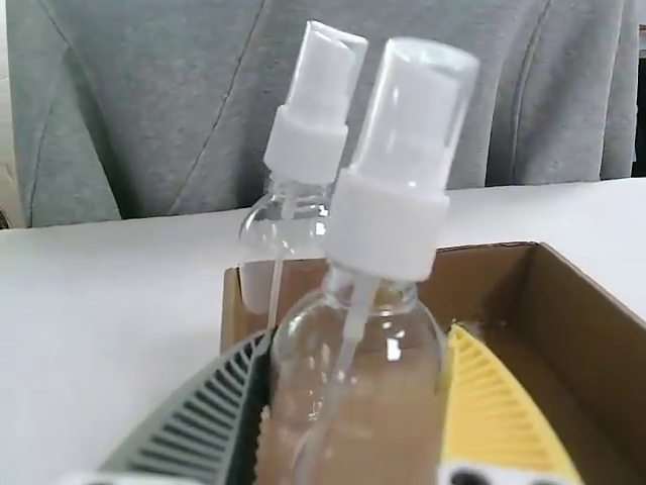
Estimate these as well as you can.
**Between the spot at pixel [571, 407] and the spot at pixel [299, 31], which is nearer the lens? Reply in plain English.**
The spot at pixel [571, 407] is the nearer one.

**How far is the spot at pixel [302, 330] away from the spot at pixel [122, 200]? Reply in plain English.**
approx 323 millimetres

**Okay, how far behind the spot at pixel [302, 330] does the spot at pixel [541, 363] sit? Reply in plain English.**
Around 114 millimetres deeper.

